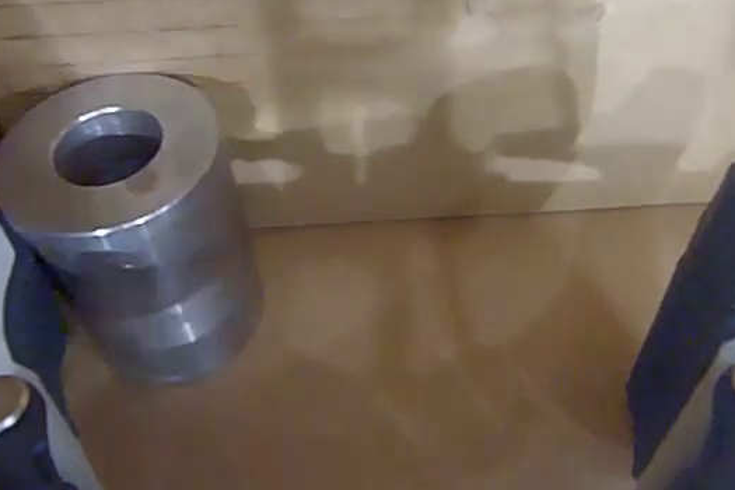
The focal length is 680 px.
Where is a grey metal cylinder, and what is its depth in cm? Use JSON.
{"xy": [153, 248], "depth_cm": 11.7}
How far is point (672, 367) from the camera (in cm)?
9.4
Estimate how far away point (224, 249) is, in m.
0.14
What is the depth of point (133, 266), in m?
0.12
